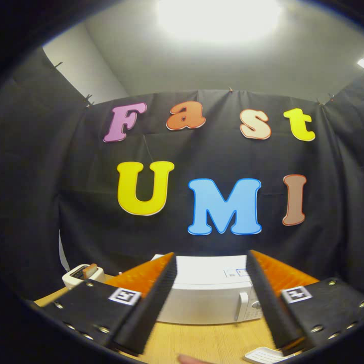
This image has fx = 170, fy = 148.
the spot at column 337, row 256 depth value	534 millimetres
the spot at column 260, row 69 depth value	1419 millimetres
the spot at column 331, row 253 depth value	555 millimetres
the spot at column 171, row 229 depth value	742 millimetres
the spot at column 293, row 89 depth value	1548 millimetres
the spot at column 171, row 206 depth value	762 millimetres
